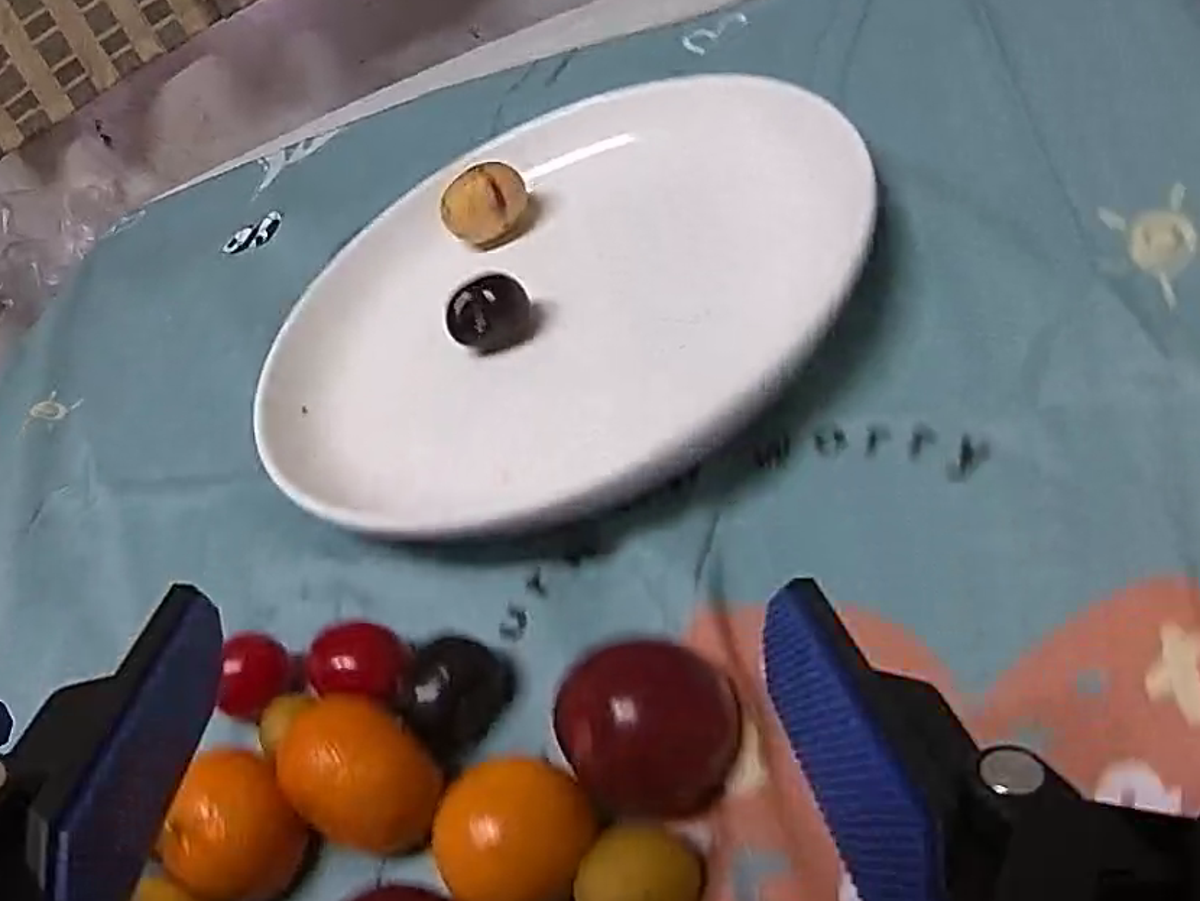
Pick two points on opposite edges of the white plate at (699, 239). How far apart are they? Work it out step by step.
True size: about 24.3 cm
Edges: (268, 474), (867, 153)
Apparent size = sqrt((867 - 268)^2 + (474 - 153)^2) = 680 px
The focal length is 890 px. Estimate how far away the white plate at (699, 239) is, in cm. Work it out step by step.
Depth = focal length * true size / apparent size = 890 * 24.3 / 680 = 31.8 cm
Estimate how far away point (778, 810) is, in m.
0.172
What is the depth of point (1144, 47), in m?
0.272
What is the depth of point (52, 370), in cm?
60.2
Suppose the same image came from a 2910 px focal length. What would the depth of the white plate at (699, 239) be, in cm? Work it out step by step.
Depth = focal length * true size / apparent size = 2910 * 24.3 / 680 = 104.0 cm
